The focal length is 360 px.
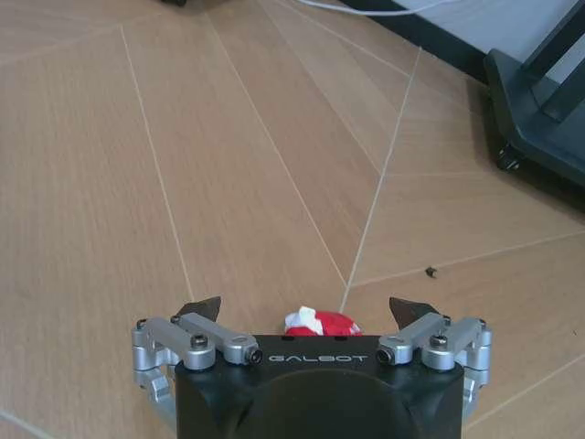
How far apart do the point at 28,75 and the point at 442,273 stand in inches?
18.67

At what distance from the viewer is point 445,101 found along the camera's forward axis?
71.8 centimetres

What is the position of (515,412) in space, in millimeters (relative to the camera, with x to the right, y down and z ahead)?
(197, 167, 311)

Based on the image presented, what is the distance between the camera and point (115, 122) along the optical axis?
13.99 inches

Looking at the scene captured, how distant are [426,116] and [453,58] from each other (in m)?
0.378

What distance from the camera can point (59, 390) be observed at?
0.673 ft

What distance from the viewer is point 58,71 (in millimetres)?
371

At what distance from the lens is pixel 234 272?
0.974 ft

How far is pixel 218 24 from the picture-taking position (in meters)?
0.576

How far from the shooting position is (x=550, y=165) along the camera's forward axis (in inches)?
21.43

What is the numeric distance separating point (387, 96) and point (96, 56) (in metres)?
0.457

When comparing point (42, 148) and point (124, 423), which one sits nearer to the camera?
point (124, 423)

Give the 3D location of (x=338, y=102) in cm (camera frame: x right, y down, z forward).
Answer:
(7.7, -18.4, 55.2)

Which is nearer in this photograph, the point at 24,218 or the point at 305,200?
the point at 24,218

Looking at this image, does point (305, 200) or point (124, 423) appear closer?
point (124, 423)

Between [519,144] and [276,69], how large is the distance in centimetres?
38.6

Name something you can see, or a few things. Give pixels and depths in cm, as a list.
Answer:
- wrapper (321, 323): 26.0 cm

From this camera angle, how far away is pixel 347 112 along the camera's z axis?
0.544 m
